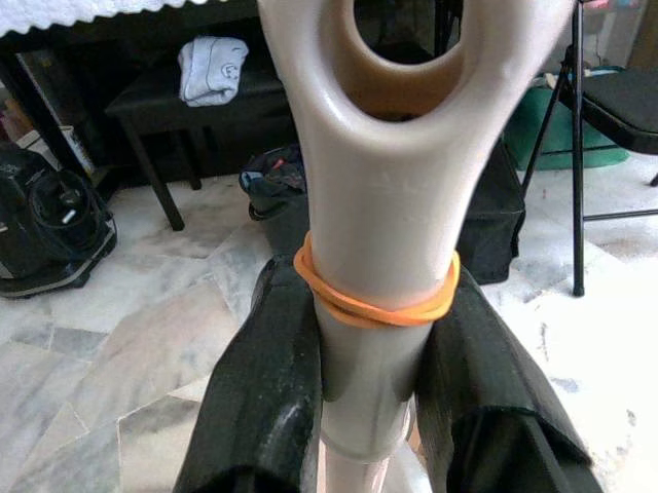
(1) Distance from camera: which is greater, the spot at 94,279 or the spot at 542,266? Format: JSON
Solution: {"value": "spot at 94,279"}
(2) Looking at this photo, what's the depth of the spot at 33,458 in centimetres? A rough figure will do. Format: JSON
Solution: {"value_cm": 86}
(3) Estimate how far from the lens the spot at 266,217 is. In centimetres, please. A rough figure will do. Format: JSON
Solution: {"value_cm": 105}
(4) For this image, is the camera closer to the spot at 25,236 or not, when compared with the spot at 271,295? Format: JSON
Solution: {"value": false}
